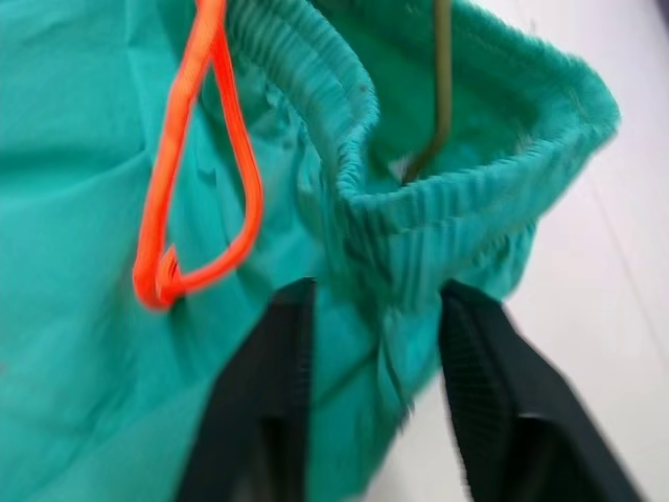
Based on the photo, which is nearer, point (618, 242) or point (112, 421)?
point (112, 421)

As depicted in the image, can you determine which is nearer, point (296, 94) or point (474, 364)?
point (474, 364)

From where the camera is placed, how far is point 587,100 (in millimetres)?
96

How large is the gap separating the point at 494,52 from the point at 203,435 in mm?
109

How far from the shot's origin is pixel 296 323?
7.2 centimetres

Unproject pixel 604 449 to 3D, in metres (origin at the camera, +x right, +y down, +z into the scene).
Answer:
(0.041, 0.029, 0.061)

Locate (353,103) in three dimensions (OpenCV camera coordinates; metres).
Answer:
(0.005, -0.034, 0.095)

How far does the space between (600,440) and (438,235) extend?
40 mm

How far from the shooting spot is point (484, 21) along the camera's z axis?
103 mm

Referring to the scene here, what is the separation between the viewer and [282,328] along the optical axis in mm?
72

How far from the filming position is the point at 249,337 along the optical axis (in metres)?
0.073

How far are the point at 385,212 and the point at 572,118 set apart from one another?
0.060m

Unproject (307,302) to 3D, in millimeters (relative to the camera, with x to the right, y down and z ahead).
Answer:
(-4, 9, 75)

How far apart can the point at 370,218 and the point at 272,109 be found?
72mm

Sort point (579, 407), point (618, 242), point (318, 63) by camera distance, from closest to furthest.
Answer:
point (579, 407) → point (318, 63) → point (618, 242)

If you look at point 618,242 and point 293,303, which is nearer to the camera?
point 293,303

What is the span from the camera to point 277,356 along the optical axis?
0.227ft

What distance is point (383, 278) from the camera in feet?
0.255

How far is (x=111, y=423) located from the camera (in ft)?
0.346

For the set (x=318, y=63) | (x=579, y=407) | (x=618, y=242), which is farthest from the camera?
(x=618, y=242)

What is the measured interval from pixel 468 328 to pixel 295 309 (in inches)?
1.21

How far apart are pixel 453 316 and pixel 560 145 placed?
43 millimetres

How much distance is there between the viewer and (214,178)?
132mm
